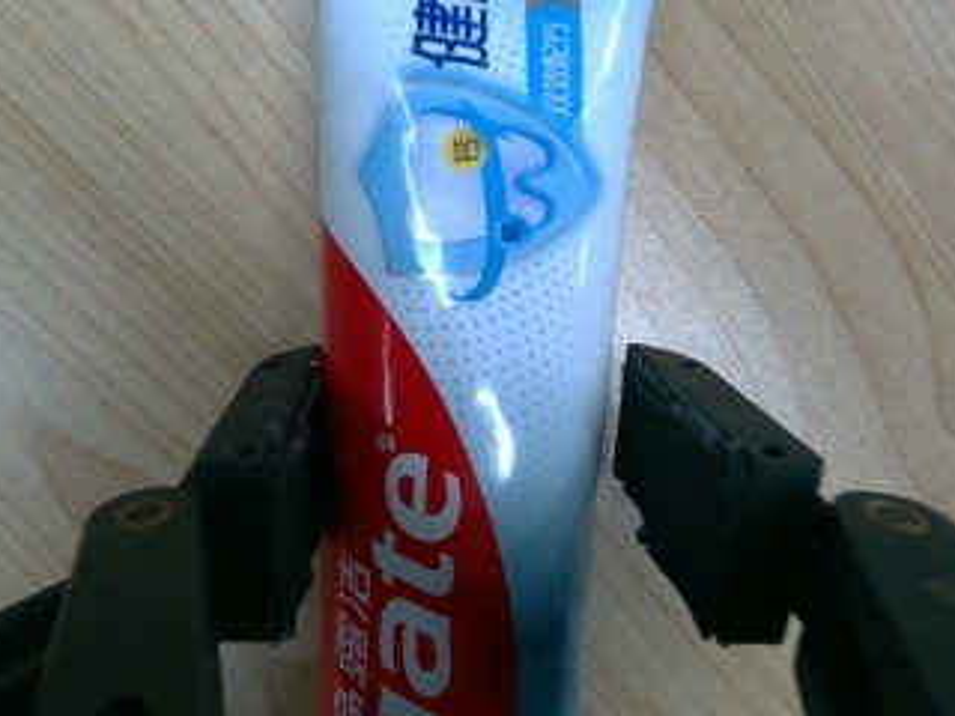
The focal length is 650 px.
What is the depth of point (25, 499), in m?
0.11
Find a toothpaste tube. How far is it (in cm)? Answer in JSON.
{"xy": [481, 88], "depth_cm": 7.3}
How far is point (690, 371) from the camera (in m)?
0.09
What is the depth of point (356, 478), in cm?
7.5
